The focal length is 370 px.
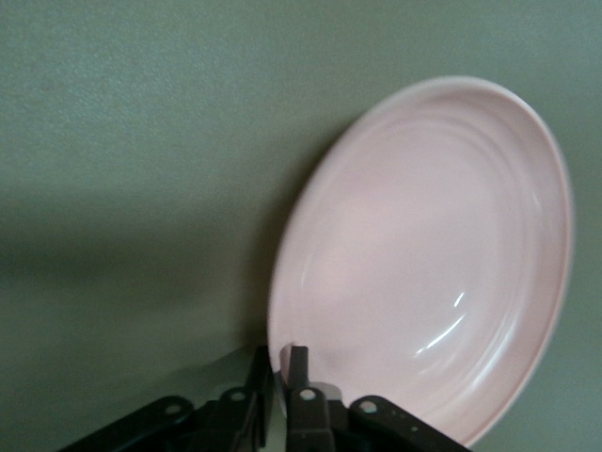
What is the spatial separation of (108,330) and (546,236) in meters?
0.239

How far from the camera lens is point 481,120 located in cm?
18.2

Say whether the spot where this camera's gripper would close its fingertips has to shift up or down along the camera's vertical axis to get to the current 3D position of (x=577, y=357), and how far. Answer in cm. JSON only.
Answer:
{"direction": "down", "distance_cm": 4.2}

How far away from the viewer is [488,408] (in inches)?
8.47

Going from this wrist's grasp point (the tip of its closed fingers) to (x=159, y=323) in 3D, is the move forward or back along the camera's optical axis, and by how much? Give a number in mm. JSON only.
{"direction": "back", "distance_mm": 24}

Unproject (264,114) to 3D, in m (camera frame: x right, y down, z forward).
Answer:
(-0.016, -0.047, 0.147)

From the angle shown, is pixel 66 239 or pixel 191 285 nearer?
pixel 66 239

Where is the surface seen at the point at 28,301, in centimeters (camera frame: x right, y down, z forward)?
(-9.1, 2.4, 12.0)

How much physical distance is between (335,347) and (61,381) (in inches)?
4.30

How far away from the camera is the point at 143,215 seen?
0.432 feet

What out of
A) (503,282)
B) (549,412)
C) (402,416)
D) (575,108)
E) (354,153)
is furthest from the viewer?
(549,412)

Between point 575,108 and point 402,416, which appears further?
point 575,108

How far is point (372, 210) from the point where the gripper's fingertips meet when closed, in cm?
8.3

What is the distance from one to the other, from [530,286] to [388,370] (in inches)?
4.23

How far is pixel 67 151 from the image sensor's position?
118 millimetres

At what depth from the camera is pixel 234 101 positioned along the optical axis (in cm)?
14.1

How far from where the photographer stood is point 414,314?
0.190m

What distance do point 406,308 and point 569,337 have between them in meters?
0.193

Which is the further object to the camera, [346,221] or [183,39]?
[346,221]

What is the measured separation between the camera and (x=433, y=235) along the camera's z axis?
0.611 feet

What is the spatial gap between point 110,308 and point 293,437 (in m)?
0.082

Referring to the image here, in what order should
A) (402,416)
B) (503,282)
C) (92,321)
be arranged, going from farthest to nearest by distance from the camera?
(503,282) → (92,321) → (402,416)

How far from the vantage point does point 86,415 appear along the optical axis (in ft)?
0.435

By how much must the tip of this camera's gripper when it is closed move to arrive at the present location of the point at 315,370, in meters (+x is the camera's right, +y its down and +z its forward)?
(0.016, 0.002, 0.003)

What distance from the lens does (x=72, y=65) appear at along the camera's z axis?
116 mm

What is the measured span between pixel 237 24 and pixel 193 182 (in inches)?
2.43

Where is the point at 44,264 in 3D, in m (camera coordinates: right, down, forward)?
(-0.086, 0.011, 0.120)
